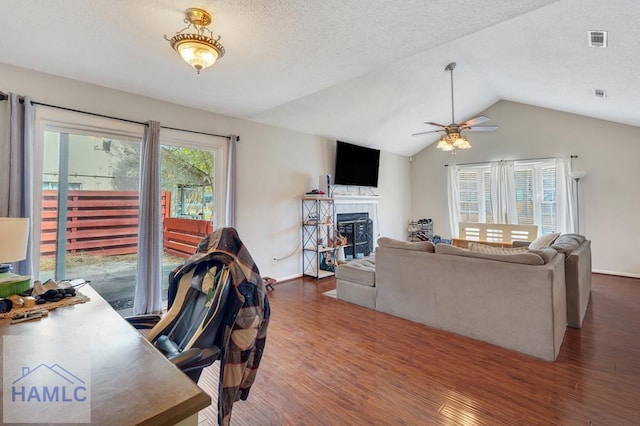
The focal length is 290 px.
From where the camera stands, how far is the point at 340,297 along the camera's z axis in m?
4.04

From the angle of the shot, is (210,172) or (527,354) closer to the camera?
(527,354)

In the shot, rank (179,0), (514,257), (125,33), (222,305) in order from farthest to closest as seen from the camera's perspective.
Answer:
(514,257)
(125,33)
(179,0)
(222,305)

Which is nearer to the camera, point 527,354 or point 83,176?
point 527,354

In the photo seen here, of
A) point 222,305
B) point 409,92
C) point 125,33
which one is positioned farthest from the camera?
point 409,92

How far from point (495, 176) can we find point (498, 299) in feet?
16.0

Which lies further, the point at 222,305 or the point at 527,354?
the point at 527,354

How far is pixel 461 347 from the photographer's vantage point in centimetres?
273

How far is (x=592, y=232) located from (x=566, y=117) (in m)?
2.31

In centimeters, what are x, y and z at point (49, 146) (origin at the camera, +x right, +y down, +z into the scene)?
(-273, -67, 293)

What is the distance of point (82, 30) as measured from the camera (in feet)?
7.14

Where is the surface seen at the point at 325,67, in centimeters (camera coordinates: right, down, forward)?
(5, -140, 280)

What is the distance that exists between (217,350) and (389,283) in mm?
2513

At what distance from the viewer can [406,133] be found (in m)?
6.69

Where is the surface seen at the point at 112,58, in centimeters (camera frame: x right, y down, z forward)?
(-185, -138, 259)

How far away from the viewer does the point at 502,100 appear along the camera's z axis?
6.51 metres

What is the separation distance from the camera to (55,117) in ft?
9.48

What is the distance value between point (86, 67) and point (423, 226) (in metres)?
7.28

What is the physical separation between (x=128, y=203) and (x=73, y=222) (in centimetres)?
54

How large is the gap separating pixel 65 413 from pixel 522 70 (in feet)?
19.3

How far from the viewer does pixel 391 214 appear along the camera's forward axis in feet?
24.9

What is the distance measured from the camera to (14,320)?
4.40 feet

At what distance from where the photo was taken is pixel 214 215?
418 centimetres
